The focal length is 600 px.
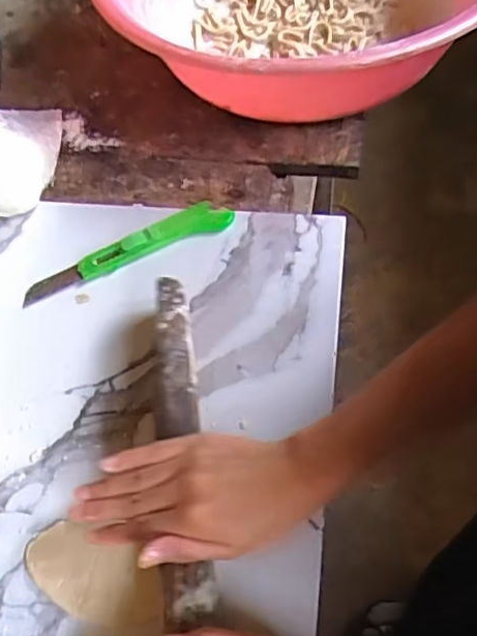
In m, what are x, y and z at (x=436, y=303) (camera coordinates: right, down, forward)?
(0.507, -0.035, 1.533)

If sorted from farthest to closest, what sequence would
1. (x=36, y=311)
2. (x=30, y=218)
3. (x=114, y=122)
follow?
1. (x=114, y=122)
2. (x=30, y=218)
3. (x=36, y=311)

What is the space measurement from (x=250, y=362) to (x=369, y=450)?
13.0 cm

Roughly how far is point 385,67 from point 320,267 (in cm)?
17.4

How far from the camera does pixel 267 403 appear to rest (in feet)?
1.497

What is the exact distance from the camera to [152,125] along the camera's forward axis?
0.636 m

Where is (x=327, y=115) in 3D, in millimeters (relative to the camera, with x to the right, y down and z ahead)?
(85, -191, 581)

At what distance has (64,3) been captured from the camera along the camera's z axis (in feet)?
2.547

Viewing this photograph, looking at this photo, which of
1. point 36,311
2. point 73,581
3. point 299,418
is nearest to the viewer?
point 73,581

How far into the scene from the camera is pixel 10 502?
0.434 metres

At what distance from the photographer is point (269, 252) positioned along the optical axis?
1.726 ft

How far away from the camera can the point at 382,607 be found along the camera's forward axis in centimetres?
108.7

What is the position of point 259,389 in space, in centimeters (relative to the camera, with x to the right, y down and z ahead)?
(1.6, 5.6, 46.1)

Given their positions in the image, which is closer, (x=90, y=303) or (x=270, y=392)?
(x=270, y=392)

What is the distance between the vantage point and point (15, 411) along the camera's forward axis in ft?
1.550

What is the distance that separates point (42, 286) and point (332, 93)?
0.301m

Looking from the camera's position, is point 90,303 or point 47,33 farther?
point 47,33

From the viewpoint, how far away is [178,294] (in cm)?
46.9

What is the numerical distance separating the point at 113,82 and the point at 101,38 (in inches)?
3.76

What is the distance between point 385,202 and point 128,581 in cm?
140.6

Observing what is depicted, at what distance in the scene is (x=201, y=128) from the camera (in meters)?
0.629

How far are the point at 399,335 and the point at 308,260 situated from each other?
3.301 ft

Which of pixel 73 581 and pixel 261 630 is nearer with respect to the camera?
pixel 261 630
